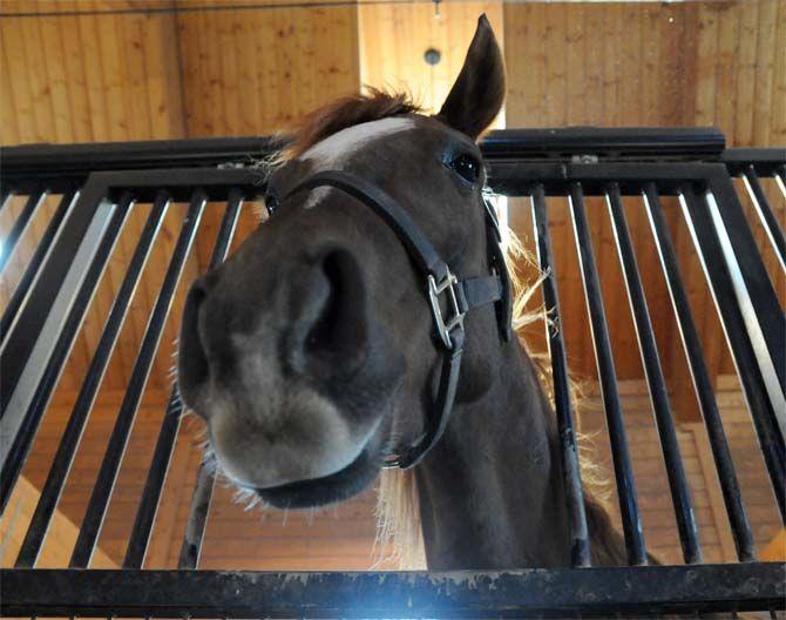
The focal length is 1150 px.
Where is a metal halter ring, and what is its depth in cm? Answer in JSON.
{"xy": [452, 307], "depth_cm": 98.7}
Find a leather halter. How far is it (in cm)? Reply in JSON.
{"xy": [438, 292], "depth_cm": 96.0}
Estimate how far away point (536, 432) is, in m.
1.149
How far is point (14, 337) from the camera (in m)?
1.238
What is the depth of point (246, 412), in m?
0.815
